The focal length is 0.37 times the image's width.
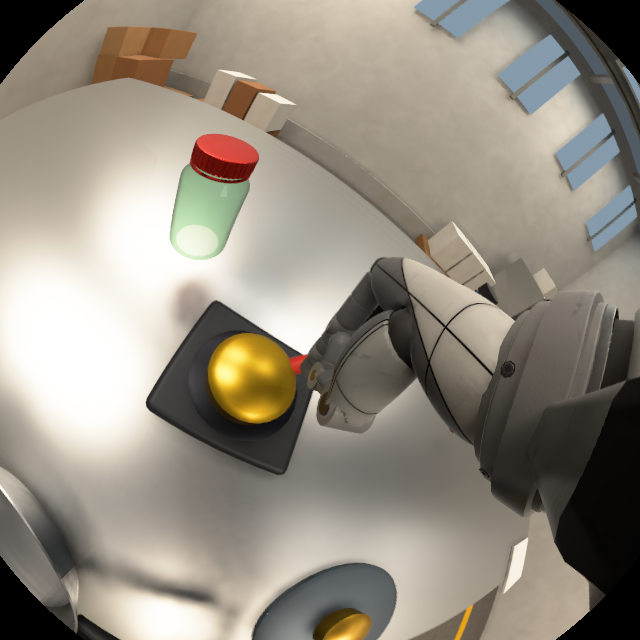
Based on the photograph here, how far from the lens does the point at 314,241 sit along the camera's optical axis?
1.294 ft

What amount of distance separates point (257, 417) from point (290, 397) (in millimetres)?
34

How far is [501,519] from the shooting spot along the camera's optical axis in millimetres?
347

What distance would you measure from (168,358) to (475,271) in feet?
11.71

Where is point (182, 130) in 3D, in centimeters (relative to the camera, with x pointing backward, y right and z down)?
(-35.2, -30.7, -42.3)

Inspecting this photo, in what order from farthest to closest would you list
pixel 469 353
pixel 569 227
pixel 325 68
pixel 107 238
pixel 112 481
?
pixel 569 227, pixel 325 68, pixel 107 238, pixel 112 481, pixel 469 353

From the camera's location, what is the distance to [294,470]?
20.4 centimetres

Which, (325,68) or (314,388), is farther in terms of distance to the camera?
(325,68)

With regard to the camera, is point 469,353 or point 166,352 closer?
point 469,353

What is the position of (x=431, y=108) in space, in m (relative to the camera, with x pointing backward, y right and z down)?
(-1.979, 1.433, -2.717)

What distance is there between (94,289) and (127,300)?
0.04m

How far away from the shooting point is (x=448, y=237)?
274.1 cm

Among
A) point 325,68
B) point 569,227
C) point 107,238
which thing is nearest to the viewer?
point 107,238

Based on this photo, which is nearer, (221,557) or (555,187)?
(221,557)

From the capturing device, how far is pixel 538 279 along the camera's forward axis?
2.44 m

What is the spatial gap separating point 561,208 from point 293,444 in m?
4.64

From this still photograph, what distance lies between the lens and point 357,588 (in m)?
0.14

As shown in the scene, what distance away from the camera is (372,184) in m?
3.01

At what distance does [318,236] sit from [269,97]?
2746 millimetres

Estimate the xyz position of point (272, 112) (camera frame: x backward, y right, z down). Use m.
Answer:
(-1.923, -0.529, -2.309)

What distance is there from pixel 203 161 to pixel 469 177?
3.71m

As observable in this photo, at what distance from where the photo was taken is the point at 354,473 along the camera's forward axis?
0.24m

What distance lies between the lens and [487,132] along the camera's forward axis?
6.270 ft
